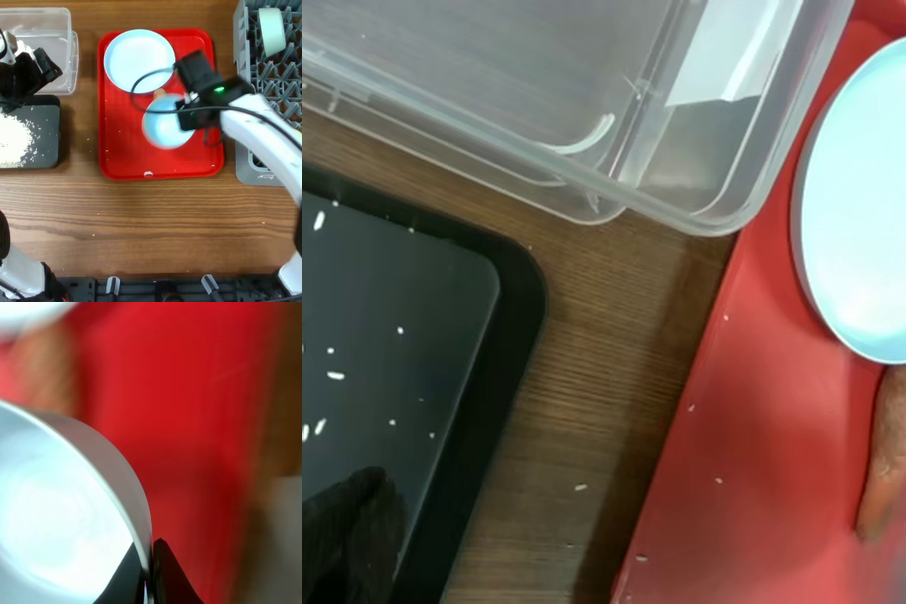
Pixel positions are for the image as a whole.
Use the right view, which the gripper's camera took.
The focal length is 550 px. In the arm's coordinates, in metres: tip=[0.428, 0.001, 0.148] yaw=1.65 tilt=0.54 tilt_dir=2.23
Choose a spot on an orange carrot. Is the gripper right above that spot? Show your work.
Orange carrot: at (896, 445)
Spot straight below the gripper: (508, 335)
Gap right in the image ≈ 0.232 m
Gap up in the image ≈ -0.092 m
Image right, in the arm's axes = (cos(yaw), sin(yaw)) = (cos(1.65), sin(1.65)) = (-0.079, 0.997)
Image up, in the arm's axes = (-sin(yaw), cos(yaw)) = (-0.997, -0.079)
Move = gap right × image right + gap up × image up = 0.232 × (-0.079, 0.997) + (-0.092) × (-0.997, -0.079) = (0.073, 0.239) m
Target = tip + move = (0.428, 0.001) + (0.073, 0.239) = (0.501, 0.240) m
Distance to move = √(0.073² + 0.239²) = 0.250 m
Lined up (within 0.02 m)? 0.250 ≥ 0.02, so no
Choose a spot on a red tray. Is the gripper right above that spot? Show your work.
Red tray: at (779, 438)
Spot straight below the gripper: (508, 335)
Gap right in the image ≈ 0.157 m
Gap up in the image ≈ -0.081 m
Image right, in the arm's axes = (cos(yaw), sin(yaw)) = (cos(1.65), sin(1.65)) = (-0.079, 0.997)
Image up, in the arm's axes = (-sin(yaw), cos(yaw)) = (-0.997, -0.079)
Move = gap right × image right + gap up × image up = 0.157 × (-0.079, 0.997) + (-0.081) × (-0.997, -0.079) = (0.068, 0.163) m
Target = tip + move = (0.428, 0.001) + (0.068, 0.163) = (0.496, 0.164) m
Distance to move = √(0.068² + 0.163²) = 0.177 m
Lined up (within 0.02 m)? 0.177 ≥ 0.02, so no
